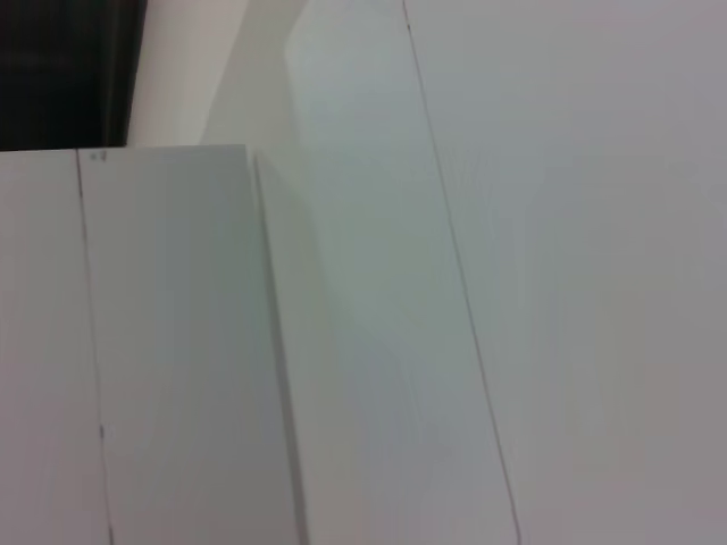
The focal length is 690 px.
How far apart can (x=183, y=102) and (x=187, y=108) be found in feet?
0.209

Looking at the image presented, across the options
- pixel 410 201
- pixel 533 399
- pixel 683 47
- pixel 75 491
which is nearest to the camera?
pixel 683 47

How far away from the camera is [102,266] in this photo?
1.349m

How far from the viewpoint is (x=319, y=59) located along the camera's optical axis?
1.009 meters

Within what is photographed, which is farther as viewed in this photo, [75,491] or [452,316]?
[75,491]

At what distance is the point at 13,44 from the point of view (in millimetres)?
3756

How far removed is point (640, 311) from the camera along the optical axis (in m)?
0.489

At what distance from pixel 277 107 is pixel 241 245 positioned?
0.334m

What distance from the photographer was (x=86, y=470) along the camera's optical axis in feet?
4.071

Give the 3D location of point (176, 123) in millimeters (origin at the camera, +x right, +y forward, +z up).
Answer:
(-615, 2182, 479)

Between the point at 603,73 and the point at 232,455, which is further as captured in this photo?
the point at 232,455

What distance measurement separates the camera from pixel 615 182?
49.8 centimetres

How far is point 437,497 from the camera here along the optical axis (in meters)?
0.799

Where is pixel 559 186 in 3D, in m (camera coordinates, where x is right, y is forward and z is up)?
(0.150, 0.551, 0.070)

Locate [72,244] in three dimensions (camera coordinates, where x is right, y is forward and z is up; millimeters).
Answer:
(-580, 1345, 58)

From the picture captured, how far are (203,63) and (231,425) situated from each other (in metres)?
0.926

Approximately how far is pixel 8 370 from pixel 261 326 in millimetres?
461

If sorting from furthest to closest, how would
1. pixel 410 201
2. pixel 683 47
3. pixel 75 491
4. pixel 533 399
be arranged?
1. pixel 75 491
2. pixel 410 201
3. pixel 533 399
4. pixel 683 47

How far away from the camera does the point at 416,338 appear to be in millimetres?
810

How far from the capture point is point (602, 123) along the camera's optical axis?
0.502m

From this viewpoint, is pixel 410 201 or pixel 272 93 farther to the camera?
pixel 272 93

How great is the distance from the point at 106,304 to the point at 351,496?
0.615 metres

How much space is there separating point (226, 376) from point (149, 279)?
24.5 centimetres
